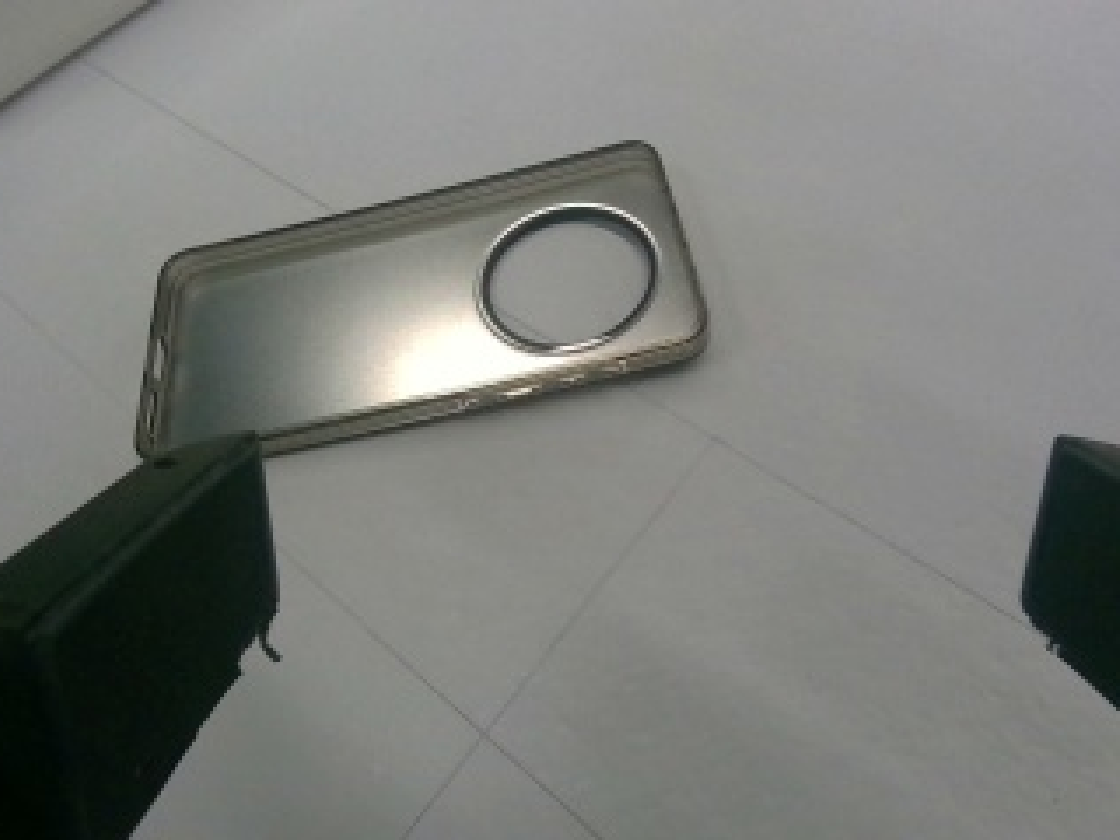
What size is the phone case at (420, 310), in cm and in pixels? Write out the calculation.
Physical size ≈ 17.3 cm
Edge pixels: (145, 378), (686, 245)
Size in pixels = sqrt((686 - 145)^2 + (378 - 245)^2) = 557 px
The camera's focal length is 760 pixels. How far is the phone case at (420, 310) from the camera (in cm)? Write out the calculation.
Depth = focal length * physical size / size in pixels = 760 * 17.3 / 557 = 23.6 cm
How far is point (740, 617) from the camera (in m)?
0.180
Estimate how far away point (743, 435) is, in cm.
20.1
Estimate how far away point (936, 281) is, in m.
0.215
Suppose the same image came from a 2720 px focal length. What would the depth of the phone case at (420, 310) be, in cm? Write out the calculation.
Depth = focal length * physical size / size in pixels = 2720 * 17.3 / 557 = 84.5 cm
